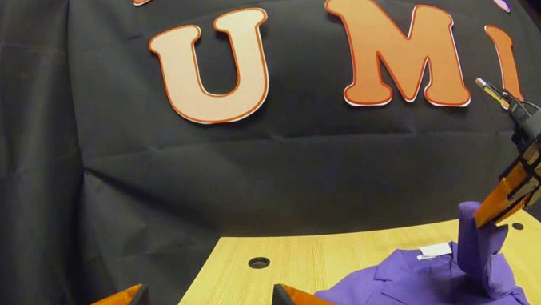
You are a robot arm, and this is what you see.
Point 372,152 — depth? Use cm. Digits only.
63.2
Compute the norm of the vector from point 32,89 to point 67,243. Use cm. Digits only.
54.9
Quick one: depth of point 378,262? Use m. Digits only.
0.546
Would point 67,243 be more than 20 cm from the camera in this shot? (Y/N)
Y
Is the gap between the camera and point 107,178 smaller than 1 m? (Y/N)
Y
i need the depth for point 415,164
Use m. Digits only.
0.634
